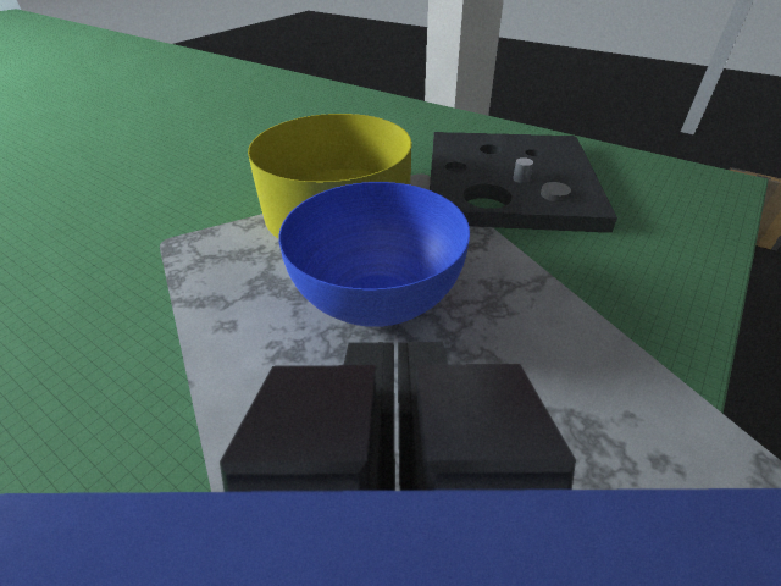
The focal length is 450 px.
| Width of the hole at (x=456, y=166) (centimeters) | 2.4 |
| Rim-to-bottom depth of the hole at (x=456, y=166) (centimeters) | 0.7 |
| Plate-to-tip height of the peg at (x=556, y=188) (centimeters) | 0.7 |
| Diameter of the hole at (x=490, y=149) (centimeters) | 2.6 |
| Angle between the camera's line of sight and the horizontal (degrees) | 42 |
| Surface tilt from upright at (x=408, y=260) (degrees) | 49 |
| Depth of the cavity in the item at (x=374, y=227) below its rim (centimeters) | 6.6 |
